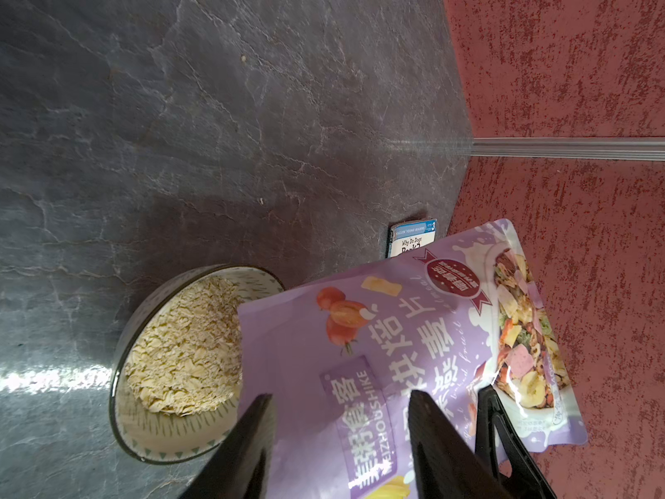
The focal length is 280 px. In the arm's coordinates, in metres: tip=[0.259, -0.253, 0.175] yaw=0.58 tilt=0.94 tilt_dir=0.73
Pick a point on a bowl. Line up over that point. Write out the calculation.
Bowl: at (161, 439)
Spot straight below the gripper: (143, 277)
Offset right in the image: about -0.026 m (measured parallel to the ground, though from here the point appears right of the landing spot)
Offset up in the image: about -0.074 m
Image right, in the arm's axes = (cos(yaw), sin(yaw)) = (cos(0.58), sin(0.58)) = (0.836, 0.548)
Image up, in the arm's axes = (-sin(yaw), cos(yaw)) = (-0.548, 0.836)
Move = offset right * image right + offset up * image up = -0.026 * (0.836, 0.548) + (-0.074) * (-0.548, 0.836) = (0.019, -0.076) m
Goal = tip + move = (0.259, -0.253) + (0.019, -0.076) = (0.278, -0.329) m
Length of the move = sqrt(0.019^2 + (-0.076)^2) = 0.078 m
Lined up before moving (within 0.02 m)? 0.078 >= 0.02, so no
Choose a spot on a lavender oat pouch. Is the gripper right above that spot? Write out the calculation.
Lavender oat pouch: at (432, 319)
Spot straight below the gripper: (143, 277)
Offset right in the image: about 0.084 m
Offset up in the image: about -0.011 m
Image right, in the arm's axes = (cos(yaw), sin(yaw)) = (cos(0.58), sin(0.58)) = (0.836, 0.548)
Image up, in the arm's axes = (-sin(yaw), cos(yaw)) = (-0.548, 0.836)
Move = offset right * image right + offset up * image up = 0.084 * (0.836, 0.548) + (-0.011) * (-0.548, 0.836) = (0.076, 0.037) m
Goal = tip + move = (0.259, -0.253) + (0.076, 0.037) = (0.335, -0.216) m
Length of the move = sqrt(0.076^2 + 0.037^2) = 0.085 m
Lined up (within 0.02 m)? 0.085 >= 0.02, so no
